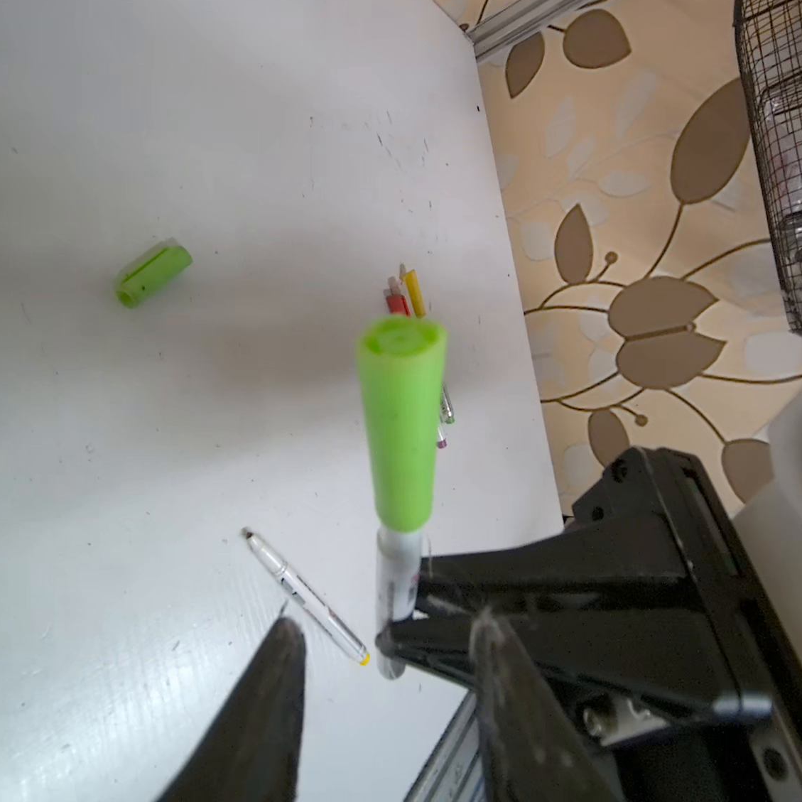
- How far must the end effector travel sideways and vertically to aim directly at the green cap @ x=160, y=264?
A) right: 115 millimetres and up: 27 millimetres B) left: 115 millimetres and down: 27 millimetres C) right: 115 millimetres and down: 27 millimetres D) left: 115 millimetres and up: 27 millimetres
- D
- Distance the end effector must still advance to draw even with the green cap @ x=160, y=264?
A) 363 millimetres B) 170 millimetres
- B
